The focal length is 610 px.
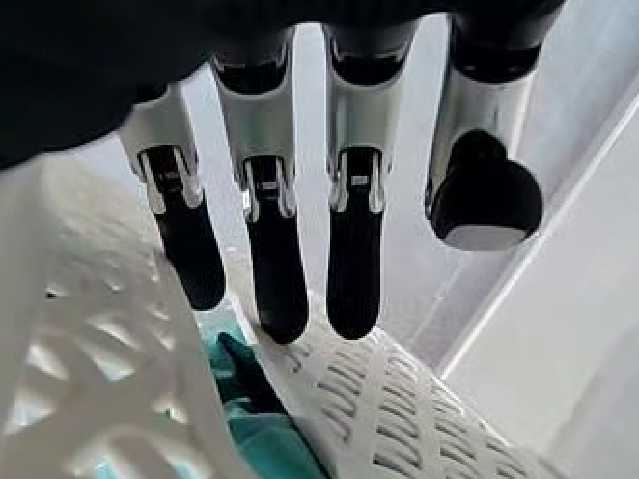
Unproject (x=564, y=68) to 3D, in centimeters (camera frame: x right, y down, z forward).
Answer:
(14.7, -10.0, 40.4)

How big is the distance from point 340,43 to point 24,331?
73 mm

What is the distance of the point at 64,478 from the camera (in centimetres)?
6.5

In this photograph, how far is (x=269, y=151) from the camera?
5.45 inches

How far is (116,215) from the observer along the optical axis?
17.4cm

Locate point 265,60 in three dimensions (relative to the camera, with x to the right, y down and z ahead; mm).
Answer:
(-10, -30, 115)

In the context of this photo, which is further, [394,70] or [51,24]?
[394,70]

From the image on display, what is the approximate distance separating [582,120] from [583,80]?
23 mm

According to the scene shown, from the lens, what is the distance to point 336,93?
0.127m

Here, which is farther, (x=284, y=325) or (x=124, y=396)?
(x=284, y=325)

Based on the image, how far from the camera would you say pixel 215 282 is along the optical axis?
0.162 meters

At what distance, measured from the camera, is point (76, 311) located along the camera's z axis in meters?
0.082

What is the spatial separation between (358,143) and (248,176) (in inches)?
1.03

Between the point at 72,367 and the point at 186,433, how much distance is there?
16mm

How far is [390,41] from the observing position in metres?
0.111

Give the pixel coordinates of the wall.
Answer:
(616, 43)

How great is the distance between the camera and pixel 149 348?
8.3cm

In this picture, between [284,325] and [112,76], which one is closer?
[112,76]
